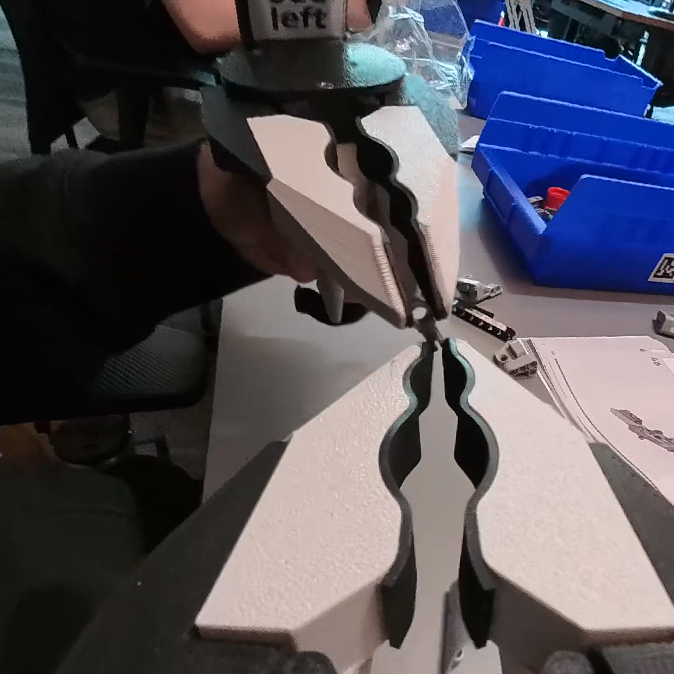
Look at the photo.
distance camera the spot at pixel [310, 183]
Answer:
I'd say 6 inches.
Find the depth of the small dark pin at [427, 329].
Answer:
Roughly 6 inches.
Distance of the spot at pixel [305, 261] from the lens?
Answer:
Looks like 10 inches.
